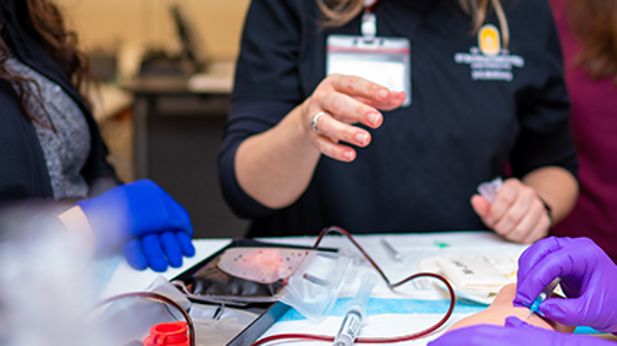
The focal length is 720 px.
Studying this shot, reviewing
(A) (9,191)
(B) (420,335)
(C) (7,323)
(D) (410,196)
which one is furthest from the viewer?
(D) (410,196)

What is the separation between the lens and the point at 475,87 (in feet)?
5.04

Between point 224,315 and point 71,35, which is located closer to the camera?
point 224,315

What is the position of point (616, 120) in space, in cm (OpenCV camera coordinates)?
(81, -14, 181)

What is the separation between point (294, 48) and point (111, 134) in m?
4.10

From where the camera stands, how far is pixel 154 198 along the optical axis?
134 cm

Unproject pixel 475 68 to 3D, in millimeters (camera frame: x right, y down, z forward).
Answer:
(366, -229, 1542)

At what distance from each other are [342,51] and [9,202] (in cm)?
69

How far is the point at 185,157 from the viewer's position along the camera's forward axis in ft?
13.8

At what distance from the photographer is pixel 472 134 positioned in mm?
1523

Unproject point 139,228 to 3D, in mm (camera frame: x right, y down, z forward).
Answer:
(-279, 93, 1309)

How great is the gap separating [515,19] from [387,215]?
0.54 metres

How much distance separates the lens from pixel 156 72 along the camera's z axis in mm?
4131

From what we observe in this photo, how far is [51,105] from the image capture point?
1413 mm

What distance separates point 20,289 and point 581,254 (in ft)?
2.32

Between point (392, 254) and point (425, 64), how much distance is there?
0.47m

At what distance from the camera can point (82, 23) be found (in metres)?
9.07

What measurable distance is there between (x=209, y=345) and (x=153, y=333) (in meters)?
0.07

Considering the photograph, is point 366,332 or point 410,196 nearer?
point 366,332

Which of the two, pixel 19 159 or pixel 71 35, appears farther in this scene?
pixel 71 35

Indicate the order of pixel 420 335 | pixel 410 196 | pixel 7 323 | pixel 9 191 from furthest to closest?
pixel 410 196
pixel 9 191
pixel 420 335
pixel 7 323

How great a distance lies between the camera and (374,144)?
1518mm

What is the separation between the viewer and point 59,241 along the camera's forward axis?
1.38 feet
